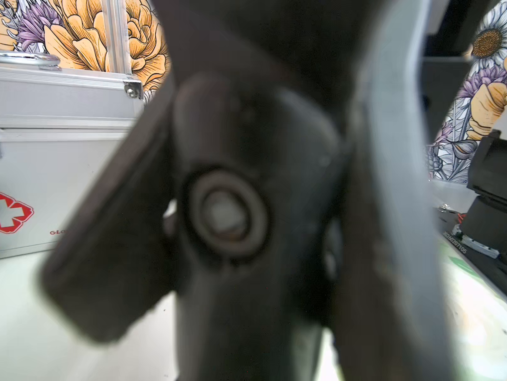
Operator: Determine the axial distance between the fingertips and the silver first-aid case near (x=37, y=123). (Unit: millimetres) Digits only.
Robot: 122
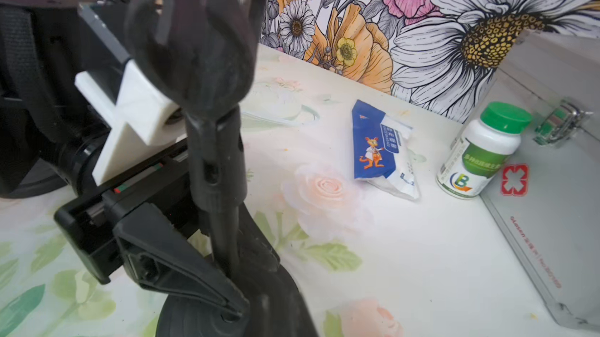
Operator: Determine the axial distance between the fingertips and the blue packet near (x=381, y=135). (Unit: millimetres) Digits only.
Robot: 255
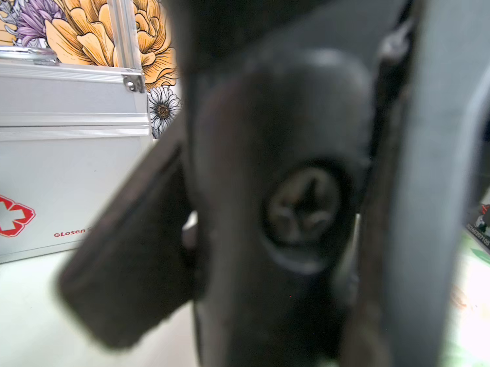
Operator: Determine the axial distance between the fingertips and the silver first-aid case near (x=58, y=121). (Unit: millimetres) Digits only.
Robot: 128
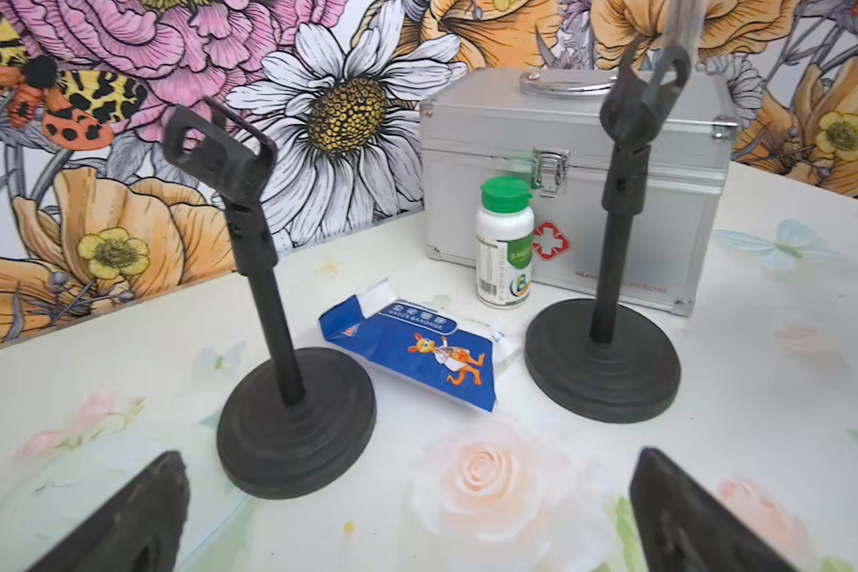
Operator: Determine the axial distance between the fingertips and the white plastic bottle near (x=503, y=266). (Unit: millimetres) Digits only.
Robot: 283
